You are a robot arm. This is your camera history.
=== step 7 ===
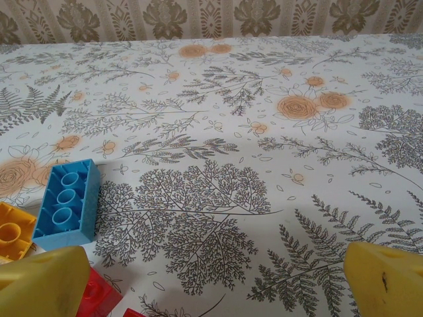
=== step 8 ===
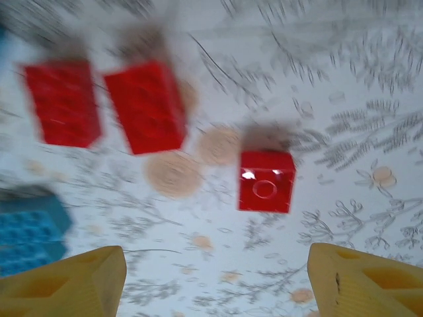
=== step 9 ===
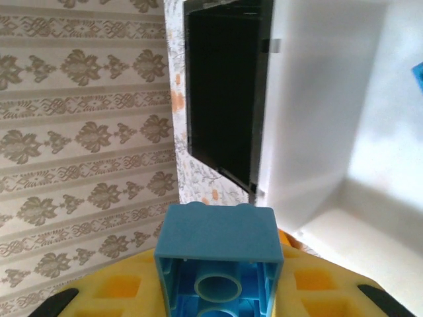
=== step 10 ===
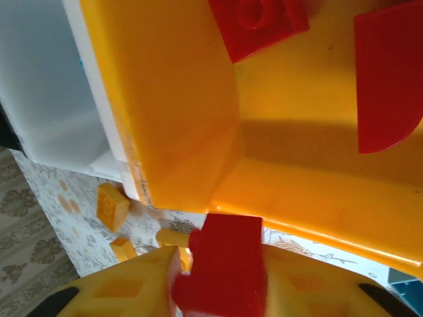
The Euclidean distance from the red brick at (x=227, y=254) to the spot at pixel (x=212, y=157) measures 0.06 meters.
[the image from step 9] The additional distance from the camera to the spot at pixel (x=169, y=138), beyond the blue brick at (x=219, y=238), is 0.56 meters.
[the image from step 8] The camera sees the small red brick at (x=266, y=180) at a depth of 0.15 meters.
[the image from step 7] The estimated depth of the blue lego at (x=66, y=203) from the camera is 0.18 meters.
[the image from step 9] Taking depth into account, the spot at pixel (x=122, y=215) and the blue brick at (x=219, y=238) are 0.62 meters apart.
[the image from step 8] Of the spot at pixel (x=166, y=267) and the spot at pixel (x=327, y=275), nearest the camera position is the spot at pixel (x=327, y=275).
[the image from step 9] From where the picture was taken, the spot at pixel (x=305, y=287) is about 0.07 meters away.
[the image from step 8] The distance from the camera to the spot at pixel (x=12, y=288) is 0.06 meters.
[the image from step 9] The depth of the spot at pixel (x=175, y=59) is 0.47 meters.
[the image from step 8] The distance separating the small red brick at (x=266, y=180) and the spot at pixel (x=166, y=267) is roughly 0.14 meters.
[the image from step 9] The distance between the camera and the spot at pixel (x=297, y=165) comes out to 0.17 meters.
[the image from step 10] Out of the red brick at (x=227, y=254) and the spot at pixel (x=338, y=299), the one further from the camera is the red brick at (x=227, y=254).
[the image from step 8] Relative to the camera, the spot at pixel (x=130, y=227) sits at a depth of 0.21 meters.
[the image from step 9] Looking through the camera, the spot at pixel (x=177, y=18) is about 0.43 meters away.
